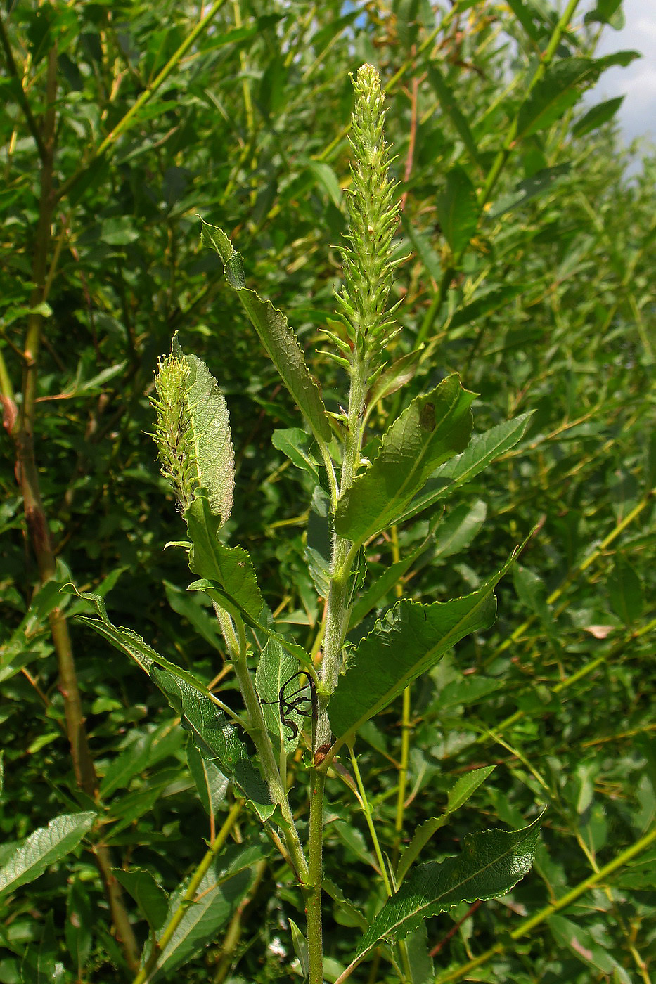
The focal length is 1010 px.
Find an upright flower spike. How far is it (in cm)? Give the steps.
Position in the image: (368, 230)
Opposite edges: (365, 384), (370, 65)
Span in pixels = sqrt((370 - 365)^2 + (384 - 65)^2) = 319 px
Real span ≈ 5.4 cm
Distance = focal length * real span / span in pixels = 1010 * 5.4 / 319 = 17.1 cm
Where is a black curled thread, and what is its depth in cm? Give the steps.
Position in the image: (295, 703)
Opposite edges: (287, 738), (304, 670)
Span in pixels = sqrt((304 - 287)^2 + (738 - 670)^2) = 70 px
Real span ≈ 1.4 cm
Distance = focal length * real span / span in pixels = 1010 * 1.4 / 70 = 20.2 cm
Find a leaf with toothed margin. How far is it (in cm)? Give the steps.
Position in the image: (189, 706)
Opposite edges: (71, 585), (274, 809)
Span in pixels = sqrt((274 - 71)^2 + (809 - 585)^2) = 302 px
Real span ≈ 5.4 cm
Distance = focal length * real span / span in pixels = 1010 * 5.4 / 302 = 18.1 cm
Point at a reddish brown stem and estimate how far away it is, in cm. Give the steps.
Position in the image: (36, 509)
Opposite edges: (49, 55), (132, 964)
Span in pixels = sqrt((132 - 49)^2 + (964 - 55)^2) = 913 px
Real span ≈ 29.0 cm
Distance = focal length * real span / span in pixels = 1010 * 29.0 / 913 = 32.1 cm
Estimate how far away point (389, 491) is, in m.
0.163
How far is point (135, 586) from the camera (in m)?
0.376
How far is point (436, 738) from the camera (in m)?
0.329
